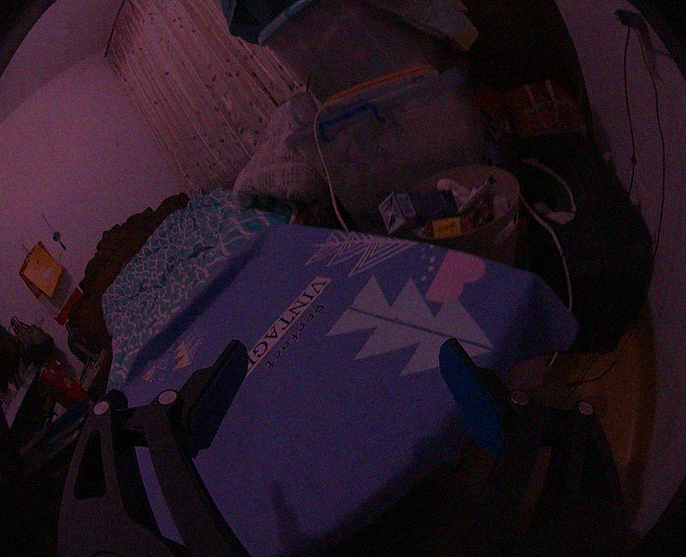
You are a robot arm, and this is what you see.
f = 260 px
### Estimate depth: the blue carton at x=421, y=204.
Its depth is about 34.9cm.

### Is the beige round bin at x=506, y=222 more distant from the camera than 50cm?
no

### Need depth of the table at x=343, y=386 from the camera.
Around 22.2cm.

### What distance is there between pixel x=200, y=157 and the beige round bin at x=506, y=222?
approx 226.4cm

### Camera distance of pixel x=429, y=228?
Roughly 34.1cm.

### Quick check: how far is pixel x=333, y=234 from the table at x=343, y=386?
I'd say 29.4cm.

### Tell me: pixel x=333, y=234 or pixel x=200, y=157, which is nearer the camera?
Pixel x=333, y=234 is closer.

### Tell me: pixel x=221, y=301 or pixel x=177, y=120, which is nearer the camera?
Pixel x=221, y=301.

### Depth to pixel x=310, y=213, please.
About 80.1cm from the camera.

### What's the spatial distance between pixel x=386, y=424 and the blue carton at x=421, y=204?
approx 28.6cm

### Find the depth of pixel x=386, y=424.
Approximately 17.5cm.

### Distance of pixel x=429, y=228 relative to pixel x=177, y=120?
Best guess: 228.5cm.

